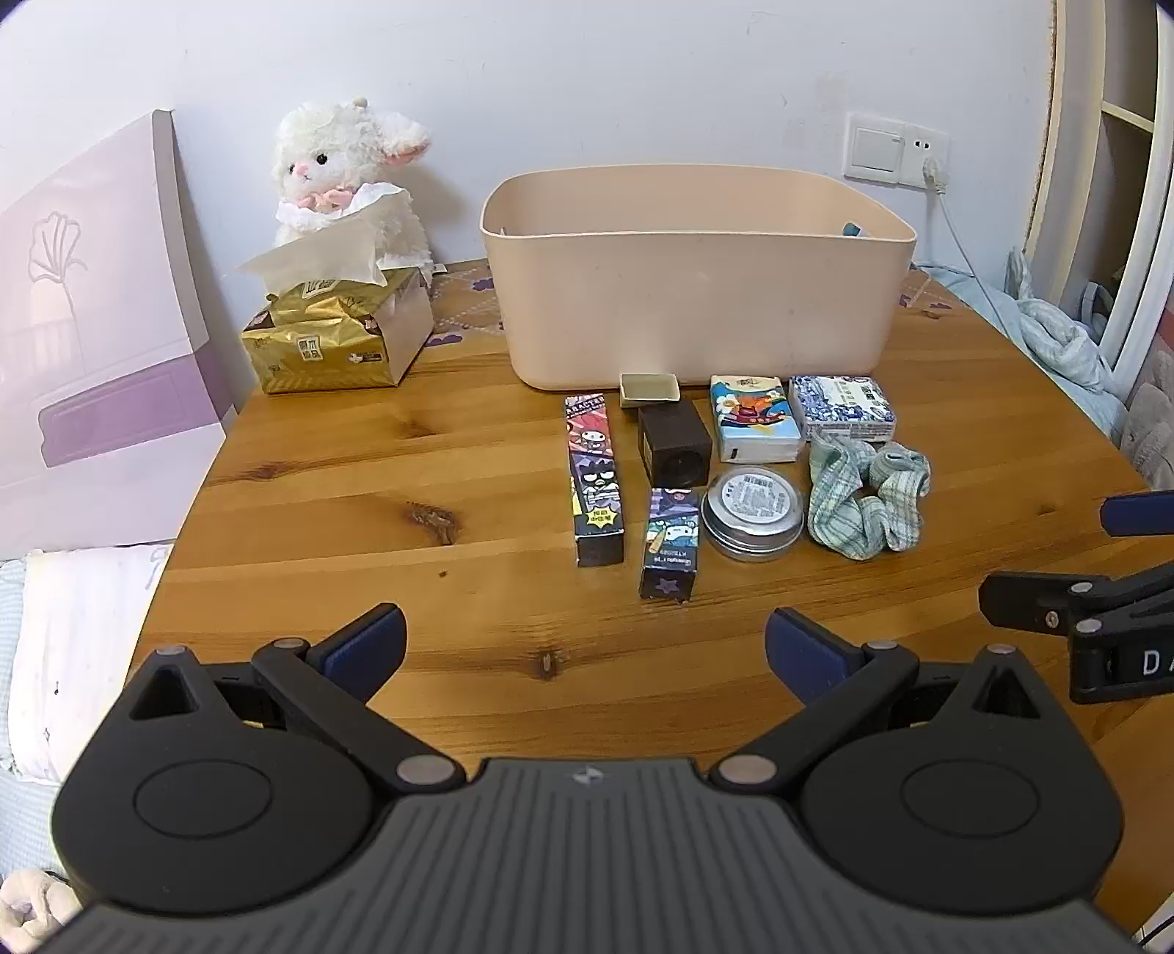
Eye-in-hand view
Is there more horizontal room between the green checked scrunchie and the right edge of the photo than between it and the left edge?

no

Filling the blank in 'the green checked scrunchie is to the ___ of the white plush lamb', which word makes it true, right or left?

right

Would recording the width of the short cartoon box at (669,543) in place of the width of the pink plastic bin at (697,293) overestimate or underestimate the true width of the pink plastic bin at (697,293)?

underestimate

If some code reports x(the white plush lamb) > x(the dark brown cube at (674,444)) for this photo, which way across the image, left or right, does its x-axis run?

left

